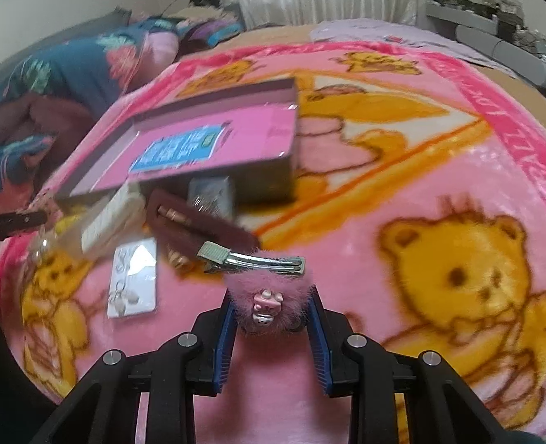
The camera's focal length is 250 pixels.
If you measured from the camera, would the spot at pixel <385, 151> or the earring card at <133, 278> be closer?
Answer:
the earring card at <133, 278>
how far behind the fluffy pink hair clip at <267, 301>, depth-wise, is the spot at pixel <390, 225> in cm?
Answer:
about 6.5 cm
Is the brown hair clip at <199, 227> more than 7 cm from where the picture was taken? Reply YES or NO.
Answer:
YES
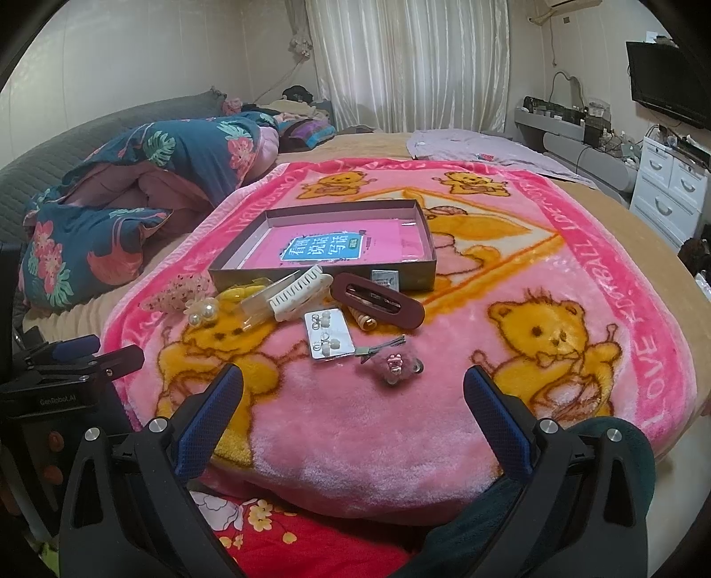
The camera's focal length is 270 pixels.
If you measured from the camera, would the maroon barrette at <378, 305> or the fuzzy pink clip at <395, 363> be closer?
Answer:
the fuzzy pink clip
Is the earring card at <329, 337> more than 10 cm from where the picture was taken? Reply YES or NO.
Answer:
YES
